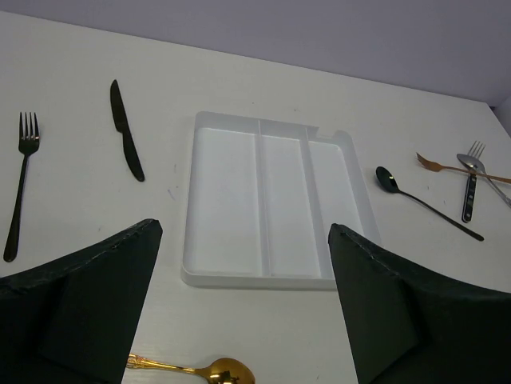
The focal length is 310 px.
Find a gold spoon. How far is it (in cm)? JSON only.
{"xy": [224, 371], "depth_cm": 32.1}
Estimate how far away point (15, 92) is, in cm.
46.9
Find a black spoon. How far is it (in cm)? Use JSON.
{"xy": [387, 182], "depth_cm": 51.7}
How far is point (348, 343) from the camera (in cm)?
37.2
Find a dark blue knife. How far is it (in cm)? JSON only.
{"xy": [116, 100], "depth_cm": 49.9}
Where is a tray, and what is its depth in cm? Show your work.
Position in the image: (272, 183)
Endpoints: (188, 197), (373, 214)
Apparent span = sqrt((373 - 188)^2 + (214 - 197)^2) = 186 px
Real span ≈ 26.8 cm
Depth = focal length * real span / apparent span = 310 * 26.8 / 186 = 44.7 cm
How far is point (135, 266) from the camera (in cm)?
12.2
